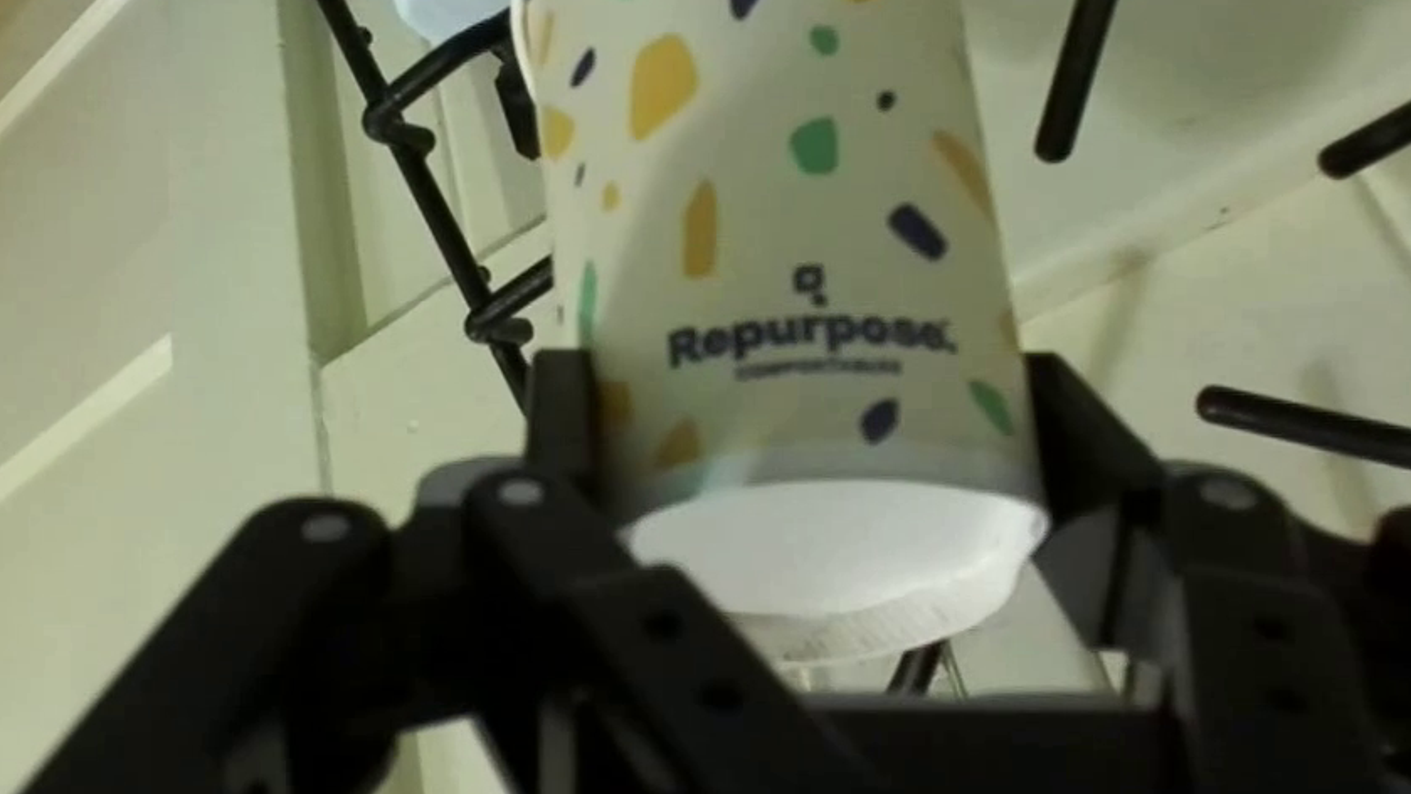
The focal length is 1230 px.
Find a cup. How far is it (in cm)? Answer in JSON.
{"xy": [782, 290], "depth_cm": 14.5}
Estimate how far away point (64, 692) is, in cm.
75.9
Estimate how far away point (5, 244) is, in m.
1.062
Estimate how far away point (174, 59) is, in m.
0.626
